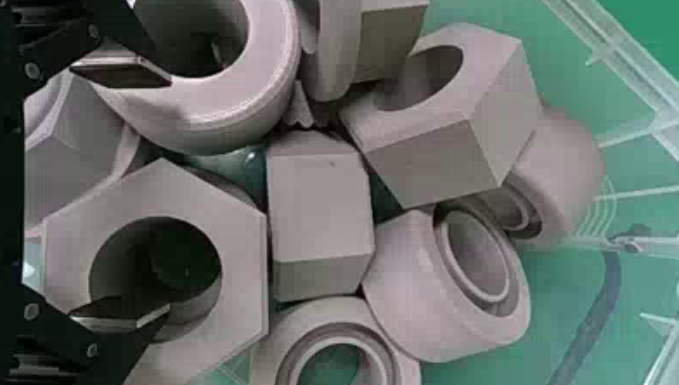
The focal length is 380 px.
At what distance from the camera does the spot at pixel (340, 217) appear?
18.4 cm

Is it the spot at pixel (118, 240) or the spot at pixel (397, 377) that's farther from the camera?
the spot at pixel (397, 377)

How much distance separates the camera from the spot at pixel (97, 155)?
18.5 cm

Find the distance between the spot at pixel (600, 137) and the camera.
20.9 cm

